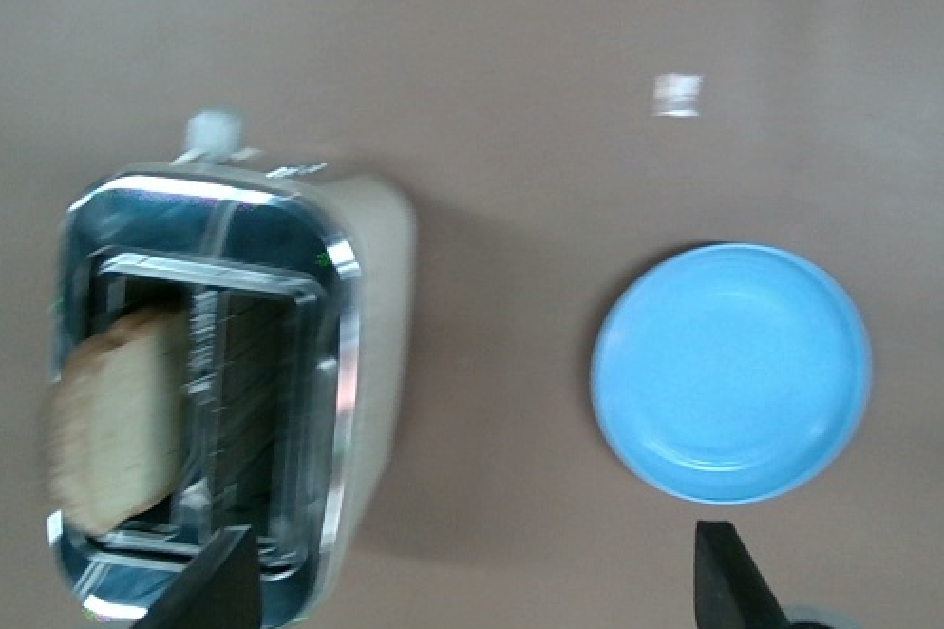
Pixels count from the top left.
left or right: which way does the blue plate at 732,373 go to reach the cream-and-chrome toaster?
a: right b: left
b
In the picture, would the cream-and-chrome toaster be moved right or left to get to the slice?
a: right b: left
b
Would the fingertips go beyond being level with the cream-and-chrome toaster if the gripper moved 10 cm the way it points?
a: No b: Yes
a
If the cream-and-chrome toaster were slid to the blue plate at 732,373, which way would it move in the image, down or up?
a: down b: up
a
The blue plate at 732,373 is staying where it is; to get the cream-and-chrome toaster there, must it go farther from the camera or closer to it?
a: farther b: closer
a
